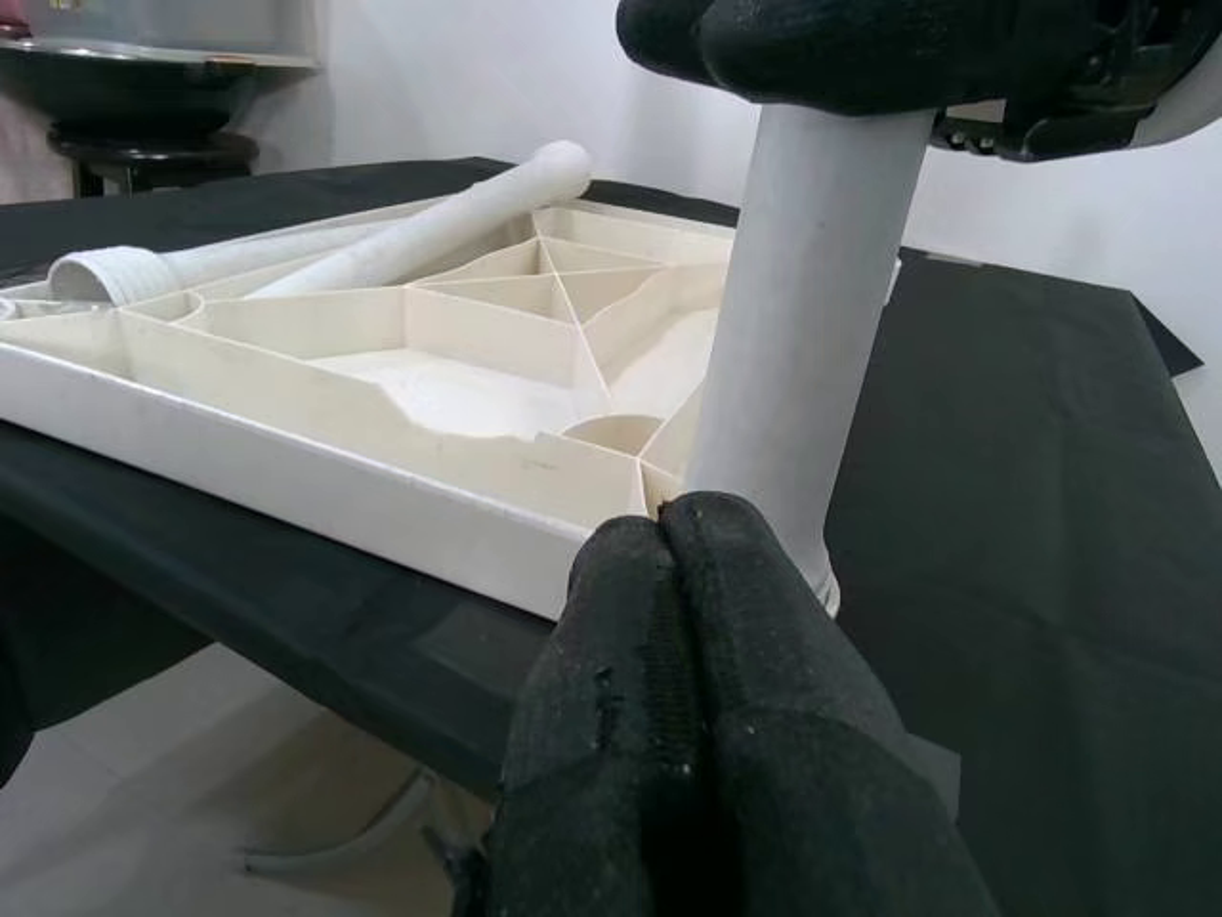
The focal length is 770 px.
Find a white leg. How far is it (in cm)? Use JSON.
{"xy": [833, 180], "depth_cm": 14.4}
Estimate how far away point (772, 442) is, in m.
0.191
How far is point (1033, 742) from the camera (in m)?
0.204
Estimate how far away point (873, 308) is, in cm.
17.3
